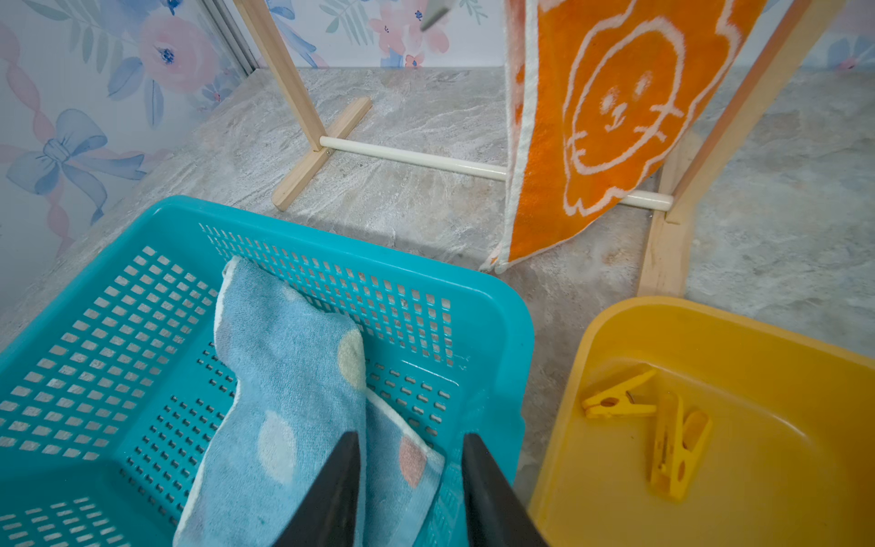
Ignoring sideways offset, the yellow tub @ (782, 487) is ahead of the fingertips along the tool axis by 4.9 centimetres.
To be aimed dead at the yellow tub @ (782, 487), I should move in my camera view down.
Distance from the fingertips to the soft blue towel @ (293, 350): 16.0 centimetres.
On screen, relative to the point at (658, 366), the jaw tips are lower.
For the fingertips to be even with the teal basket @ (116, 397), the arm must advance 13.8 centimetres.
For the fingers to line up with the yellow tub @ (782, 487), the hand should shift 21.4 centimetres to the right.
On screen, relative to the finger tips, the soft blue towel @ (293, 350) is higher.
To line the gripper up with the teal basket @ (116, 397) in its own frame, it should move 27.8 centimetres to the left and 13.2 centimetres down.
